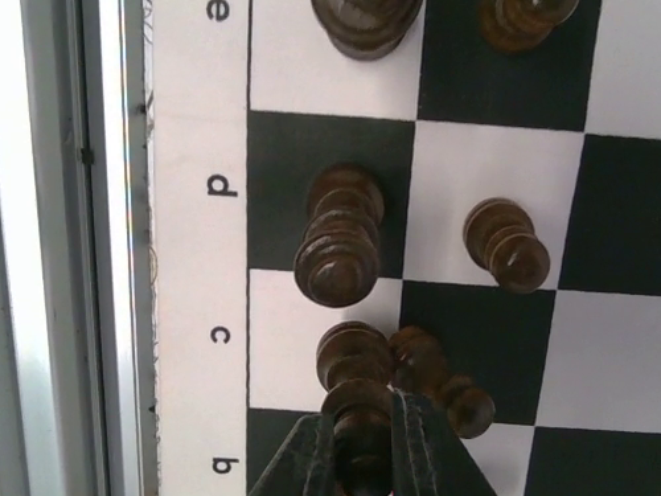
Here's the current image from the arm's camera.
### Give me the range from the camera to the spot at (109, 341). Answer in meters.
Looks like 0.161 m.

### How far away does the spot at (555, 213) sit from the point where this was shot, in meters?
I'd estimate 0.127 m.

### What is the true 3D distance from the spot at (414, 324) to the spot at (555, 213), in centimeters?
That's roughly 4.2 cm.

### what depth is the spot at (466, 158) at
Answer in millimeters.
Estimated at 125 mm.

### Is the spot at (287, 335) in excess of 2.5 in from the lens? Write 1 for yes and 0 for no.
1

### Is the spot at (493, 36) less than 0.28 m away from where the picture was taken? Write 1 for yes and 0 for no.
1

